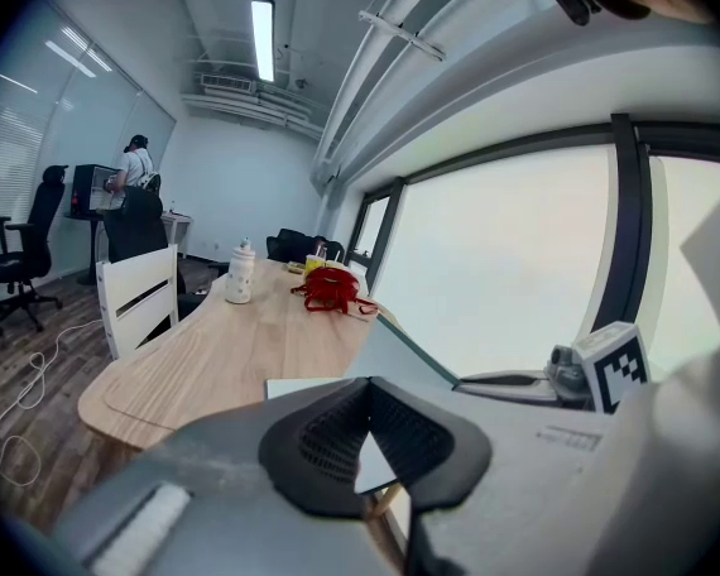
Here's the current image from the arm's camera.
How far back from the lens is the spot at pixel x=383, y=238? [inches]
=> 68.2 inches, roughly.
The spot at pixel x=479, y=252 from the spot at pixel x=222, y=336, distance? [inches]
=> Approximately 42.5 inches.
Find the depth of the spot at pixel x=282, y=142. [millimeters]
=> Roughly 2665 millimeters.
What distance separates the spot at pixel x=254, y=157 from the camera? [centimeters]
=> I'd say 260.1 centimeters.
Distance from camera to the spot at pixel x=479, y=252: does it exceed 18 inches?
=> Yes
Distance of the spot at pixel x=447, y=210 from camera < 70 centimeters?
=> No
